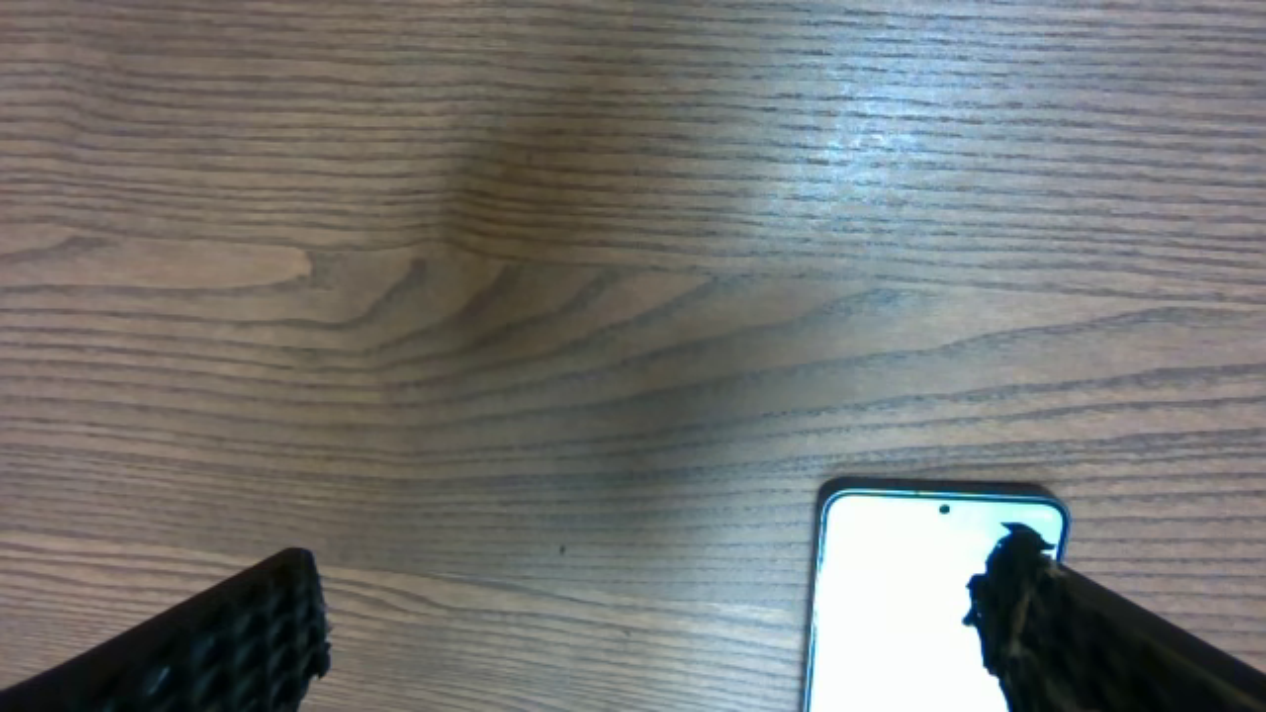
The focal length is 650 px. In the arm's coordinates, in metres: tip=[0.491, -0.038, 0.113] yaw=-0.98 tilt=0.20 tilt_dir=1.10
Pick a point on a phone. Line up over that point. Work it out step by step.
Phone: at (906, 533)
Where the gripper would land: (669, 362)
Error right in the image: about 0.081 m
Error up in the image: about -0.055 m
Image right, in the arm's axes = (cos(yaw), sin(yaw)) = (cos(-0.98), sin(-0.98)) = (0.557, -0.830)
Image up, in the arm's axes = (-sin(yaw), cos(yaw)) = (0.830, 0.557)
Move = error right * image right + error up * image up = 0.081 * (0.557, -0.830) + (-0.055) * (0.830, 0.557) = (-0.001, -0.098) m
Target = tip + move = (0.491, -0.038) + (-0.001, -0.098) = (0.490, -0.136) m
Length of the move = sqrt((-0.001)^2 + (-0.098)^2) = 0.098 m
Lined up before moving (within 0.02 m)? 0.098 >= 0.02, so no
